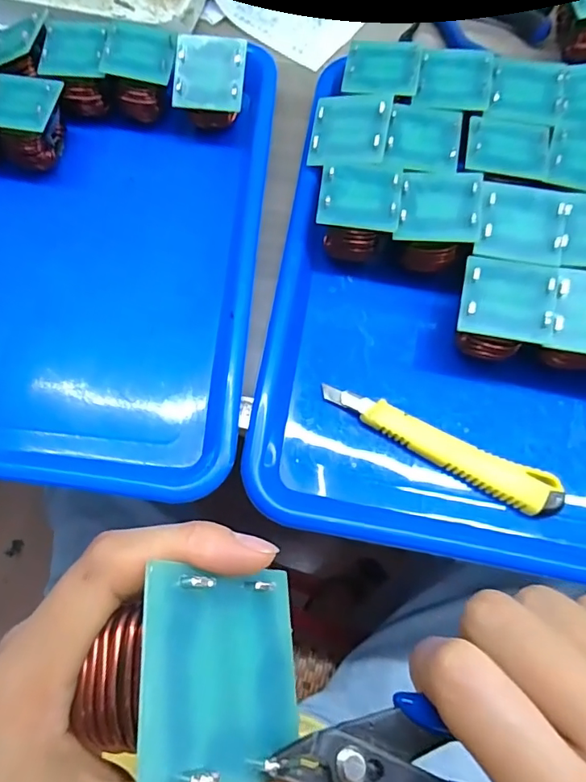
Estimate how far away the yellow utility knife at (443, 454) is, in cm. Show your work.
Edge pixels: (324, 398), (564, 503)
True span parallel to the image plane ≈ 14.7 cm
Apparent span = √((564 - 324)² + (503 - 398)²) = 262 px
Focal length ≈ 490 px
Depth = focal length · true span / apparent span = 490 · 14.7 / 262 = 27.5 cm
